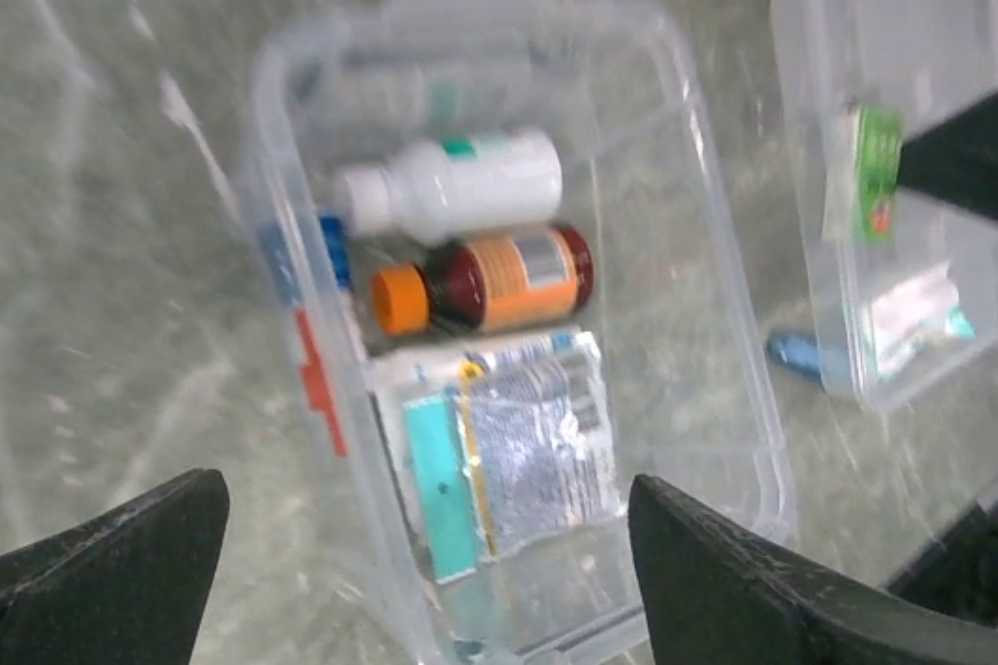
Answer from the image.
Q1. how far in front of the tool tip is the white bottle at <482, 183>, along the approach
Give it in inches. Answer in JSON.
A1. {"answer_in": 7.9}

